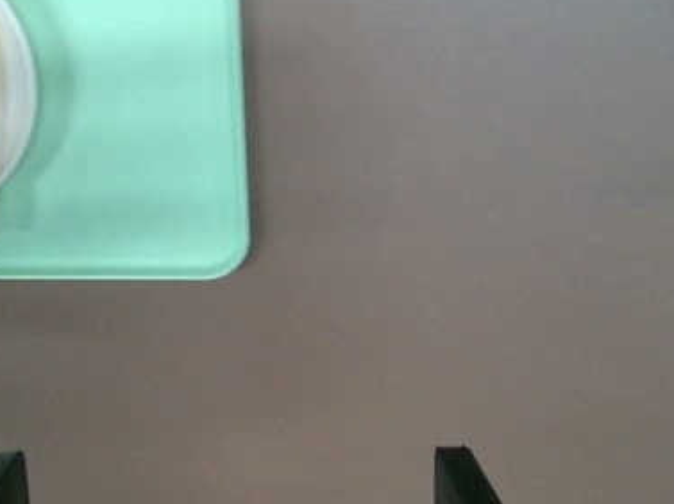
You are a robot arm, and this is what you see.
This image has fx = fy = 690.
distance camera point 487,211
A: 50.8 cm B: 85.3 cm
A: 50.8 cm

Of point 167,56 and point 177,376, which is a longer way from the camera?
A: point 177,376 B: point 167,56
A: point 177,376

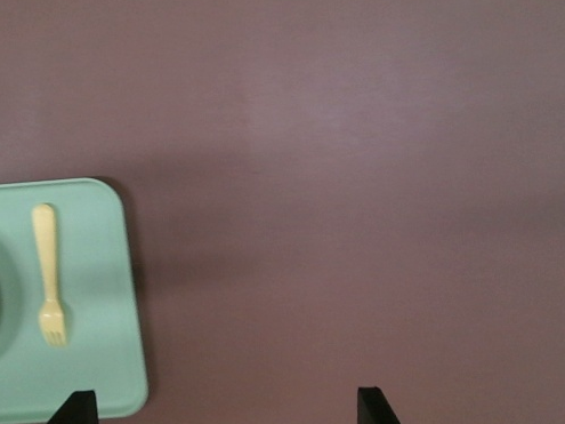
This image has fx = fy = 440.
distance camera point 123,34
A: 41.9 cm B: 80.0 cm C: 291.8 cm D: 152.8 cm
A: 41.9 cm

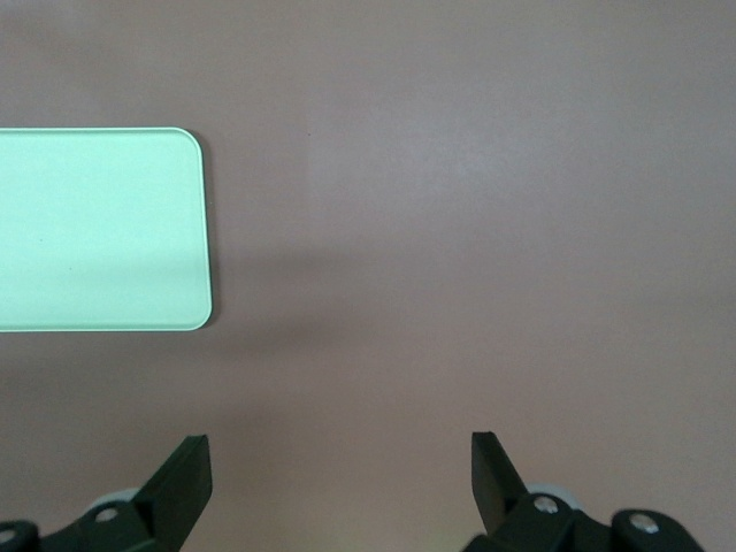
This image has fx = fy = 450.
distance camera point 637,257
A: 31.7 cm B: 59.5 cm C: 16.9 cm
B: 59.5 cm

